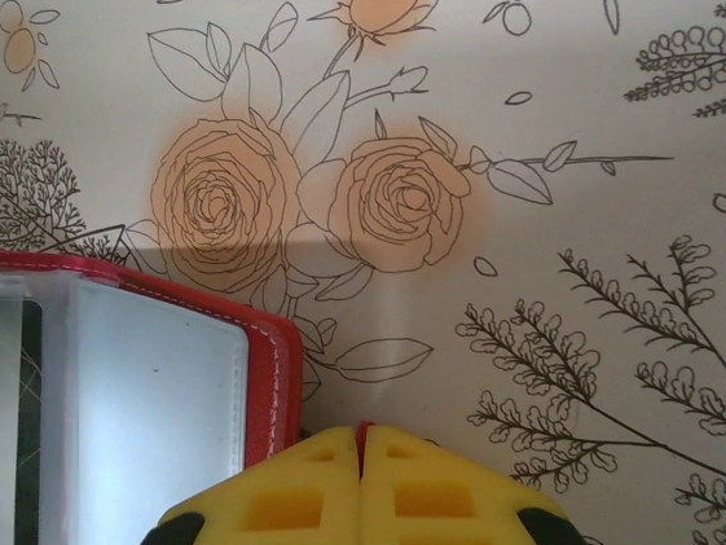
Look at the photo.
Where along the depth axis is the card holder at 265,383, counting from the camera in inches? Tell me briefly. Roughly 3.7 in from the viewpoint.
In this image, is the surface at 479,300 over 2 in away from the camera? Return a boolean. True
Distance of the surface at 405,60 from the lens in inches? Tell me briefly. Roughly 3.7 in from the viewpoint.
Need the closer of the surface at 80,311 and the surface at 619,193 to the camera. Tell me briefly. The surface at 619,193 is closer to the camera.
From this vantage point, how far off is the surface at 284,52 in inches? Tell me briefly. That's 4.0 in.
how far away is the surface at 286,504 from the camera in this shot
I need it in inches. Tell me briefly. 2.8 in.
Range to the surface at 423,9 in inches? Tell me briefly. The depth is 3.6 in.
